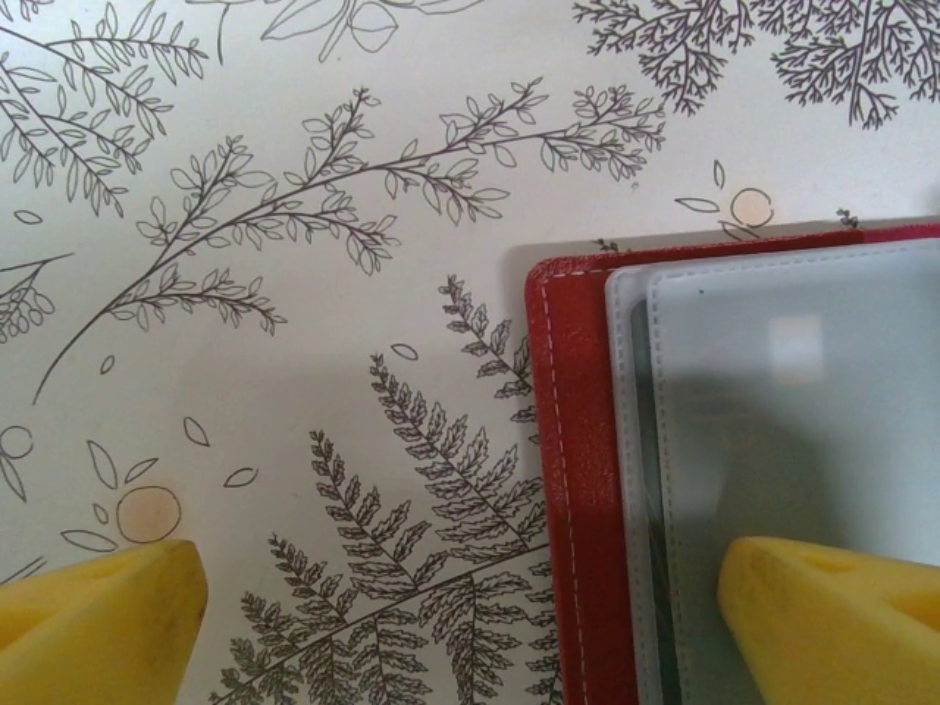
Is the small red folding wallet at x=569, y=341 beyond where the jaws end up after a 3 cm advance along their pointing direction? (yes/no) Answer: No
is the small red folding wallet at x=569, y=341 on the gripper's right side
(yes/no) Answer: Yes
